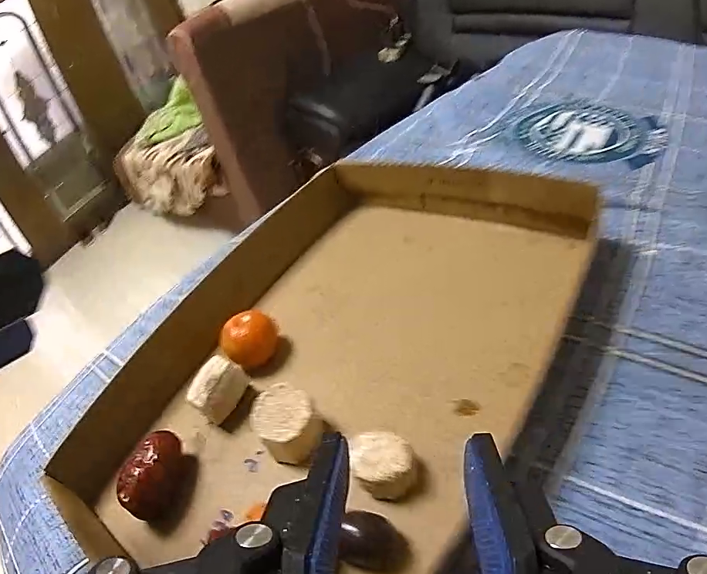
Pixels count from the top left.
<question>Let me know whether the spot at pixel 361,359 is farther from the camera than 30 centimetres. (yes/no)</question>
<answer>no</answer>
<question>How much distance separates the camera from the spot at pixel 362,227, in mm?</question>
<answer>That's 342 millimetres.</answer>
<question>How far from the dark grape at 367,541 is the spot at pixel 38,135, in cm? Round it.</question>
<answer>Close to 337 centimetres.</answer>
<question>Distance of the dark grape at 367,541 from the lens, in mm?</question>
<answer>That's 157 millimetres.</answer>
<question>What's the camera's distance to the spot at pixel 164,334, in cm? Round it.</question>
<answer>Estimated at 27 centimetres.</answer>
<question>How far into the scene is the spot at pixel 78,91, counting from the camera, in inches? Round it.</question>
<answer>104 inches.</answer>
